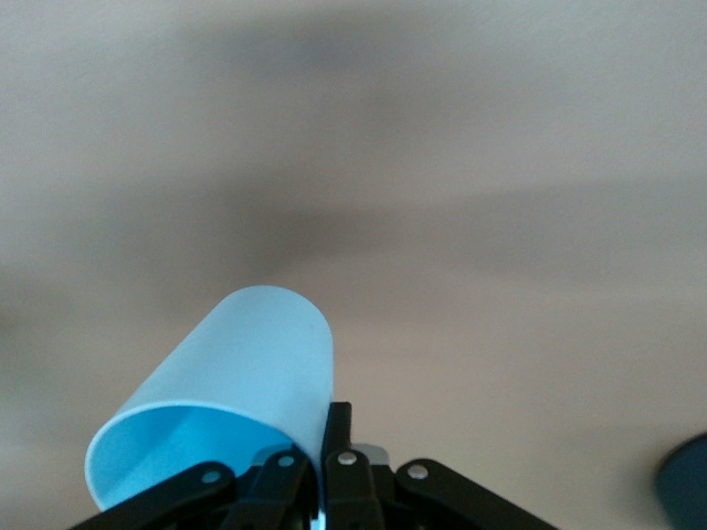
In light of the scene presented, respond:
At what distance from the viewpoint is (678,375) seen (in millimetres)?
328

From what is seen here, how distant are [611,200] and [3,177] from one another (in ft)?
1.420

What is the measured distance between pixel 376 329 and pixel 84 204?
0.247 metres

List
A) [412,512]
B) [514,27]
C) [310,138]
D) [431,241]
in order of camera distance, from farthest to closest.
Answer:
[431,241] > [310,138] > [514,27] > [412,512]

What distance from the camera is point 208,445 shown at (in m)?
0.183

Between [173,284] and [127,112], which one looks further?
[173,284]

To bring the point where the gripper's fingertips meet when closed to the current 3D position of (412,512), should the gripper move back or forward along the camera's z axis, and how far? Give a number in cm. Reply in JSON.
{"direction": "back", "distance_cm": 5.9}

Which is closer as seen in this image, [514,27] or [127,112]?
[514,27]

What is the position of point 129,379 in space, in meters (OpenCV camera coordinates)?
(-0.232, 0.115, 0.434)

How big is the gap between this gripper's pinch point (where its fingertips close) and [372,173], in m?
0.167

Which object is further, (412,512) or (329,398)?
(329,398)

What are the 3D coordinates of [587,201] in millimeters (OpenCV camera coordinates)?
(145, -41, 266)

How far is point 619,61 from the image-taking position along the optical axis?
0.735ft

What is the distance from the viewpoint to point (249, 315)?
0.170 m

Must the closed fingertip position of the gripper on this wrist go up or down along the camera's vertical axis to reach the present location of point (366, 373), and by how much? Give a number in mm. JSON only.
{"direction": "down", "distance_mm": 35}

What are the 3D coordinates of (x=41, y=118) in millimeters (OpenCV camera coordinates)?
(-217, -102, 292)

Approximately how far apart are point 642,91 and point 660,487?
354mm

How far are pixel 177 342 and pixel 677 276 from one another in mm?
401

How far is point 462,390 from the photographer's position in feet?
1.219

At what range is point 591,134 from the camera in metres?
0.245

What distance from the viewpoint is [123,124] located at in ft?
0.936

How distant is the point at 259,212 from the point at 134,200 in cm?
9.7

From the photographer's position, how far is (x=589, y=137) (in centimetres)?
24.6

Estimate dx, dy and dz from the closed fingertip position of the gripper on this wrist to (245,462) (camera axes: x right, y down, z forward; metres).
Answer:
(-0.037, 0.026, 0.022)

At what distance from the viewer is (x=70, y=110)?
0.939 feet

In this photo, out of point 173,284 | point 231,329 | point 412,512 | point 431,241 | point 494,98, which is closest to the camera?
point 412,512

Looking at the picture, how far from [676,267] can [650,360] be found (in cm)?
8.4
